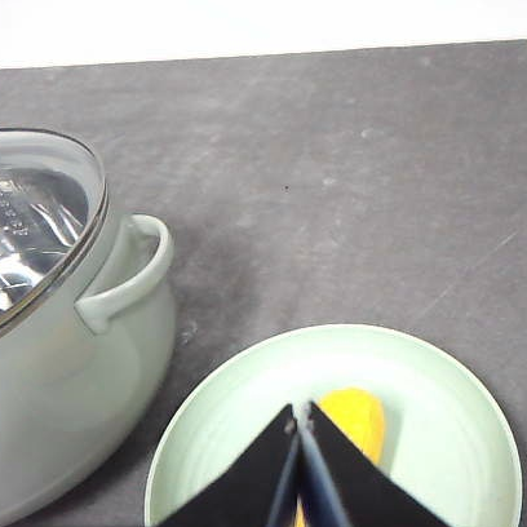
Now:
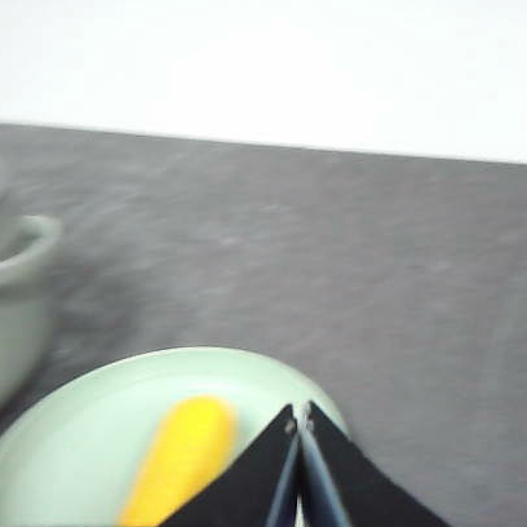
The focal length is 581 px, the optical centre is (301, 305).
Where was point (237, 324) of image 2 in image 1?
[357, 285]
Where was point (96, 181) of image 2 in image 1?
[176, 124]
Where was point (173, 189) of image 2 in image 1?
[258, 123]
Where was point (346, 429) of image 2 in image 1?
[504, 406]
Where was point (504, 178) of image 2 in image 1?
out of view
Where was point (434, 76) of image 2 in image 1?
out of view
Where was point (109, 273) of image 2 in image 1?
[212, 235]
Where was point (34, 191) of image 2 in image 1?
[117, 145]
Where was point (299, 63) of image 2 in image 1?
out of view
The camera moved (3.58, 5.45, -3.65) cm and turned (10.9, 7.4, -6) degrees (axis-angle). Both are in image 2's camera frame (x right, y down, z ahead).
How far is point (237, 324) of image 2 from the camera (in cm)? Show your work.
Same point in image 1: (357, 285)
Lens distortion: small
Corrected for the turn = (357, 285) rotated by (-10.9, -7.4, 6) degrees = (278, 398)
Shift in y = 398 - 324 = 74 px
Pixels from centre = 398 - 305 = 93 px
Depth = (focal length · move down - pixels from centre · move ahead) / shift = (581 · 5.45 - 93 · (-3.65)) / 74 = (3166.45 - (-339.45)) / 74 = 3505.9 / 74 = 47.4 cm
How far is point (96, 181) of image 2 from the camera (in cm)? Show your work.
Same point in image 1: (176, 124)
Lens distortion: small
Corrected for the turn = (176, 124) rotated by (-10.9, -7.4, 6) degrees = (116, 220)
Shift in y = 220 - 181 = 39 px
Pixels from centre = 220 - 305 = -85 px
Depth = (focal length · move down - pixels from centre · move ahead) / shift = (581 · 5.45 - (-85) · (-3.65)) / 39 = (3166.45 - 310.25) / 39 = 2856.2 / 39 = 73.2 cm
